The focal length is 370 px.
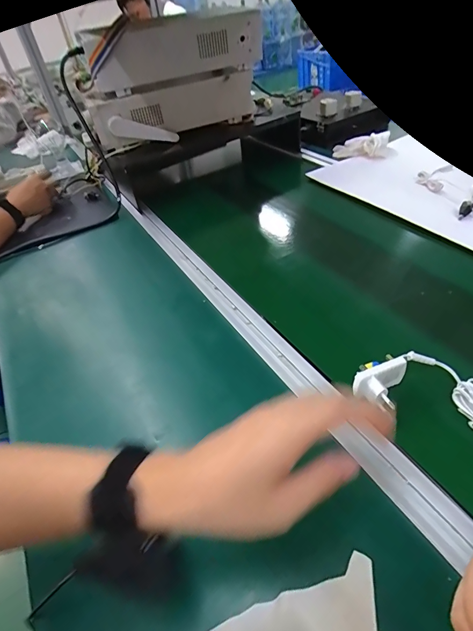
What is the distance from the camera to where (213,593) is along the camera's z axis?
0.345 m

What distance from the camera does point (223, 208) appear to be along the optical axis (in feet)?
3.916

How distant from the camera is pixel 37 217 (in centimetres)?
86.1

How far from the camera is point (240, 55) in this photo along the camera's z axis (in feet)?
2.637

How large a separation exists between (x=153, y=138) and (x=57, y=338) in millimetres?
517

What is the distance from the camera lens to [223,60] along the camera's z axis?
2.669 ft

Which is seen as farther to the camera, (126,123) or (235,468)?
(126,123)

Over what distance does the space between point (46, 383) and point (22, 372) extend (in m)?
0.040

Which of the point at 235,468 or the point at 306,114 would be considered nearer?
the point at 235,468

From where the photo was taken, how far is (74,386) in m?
0.542

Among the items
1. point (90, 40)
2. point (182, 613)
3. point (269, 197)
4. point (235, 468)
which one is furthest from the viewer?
point (269, 197)

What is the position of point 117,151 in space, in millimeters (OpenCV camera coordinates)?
(-265, -366, 819)

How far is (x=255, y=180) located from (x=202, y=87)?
11.27 inches

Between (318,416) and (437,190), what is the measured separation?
2.160ft

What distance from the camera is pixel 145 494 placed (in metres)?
0.241

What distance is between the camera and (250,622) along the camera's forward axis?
0.908 feet

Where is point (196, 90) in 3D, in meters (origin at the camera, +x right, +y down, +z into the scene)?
(-0.087, -0.491, 0.801)

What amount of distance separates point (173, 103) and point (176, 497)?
2.659 feet

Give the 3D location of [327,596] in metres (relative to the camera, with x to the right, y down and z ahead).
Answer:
(0.068, 0.212, 0.280)

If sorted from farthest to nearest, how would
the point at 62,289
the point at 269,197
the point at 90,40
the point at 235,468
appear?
the point at 269,197
the point at 90,40
the point at 62,289
the point at 235,468

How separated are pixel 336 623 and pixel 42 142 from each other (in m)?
1.260

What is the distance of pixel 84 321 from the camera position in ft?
1.916
